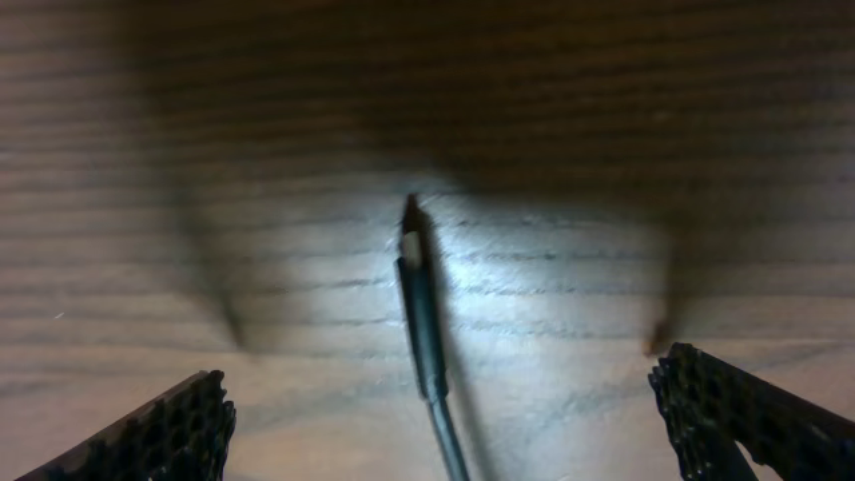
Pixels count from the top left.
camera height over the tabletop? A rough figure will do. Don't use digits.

three inches

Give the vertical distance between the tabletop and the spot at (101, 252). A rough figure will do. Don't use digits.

zero inches

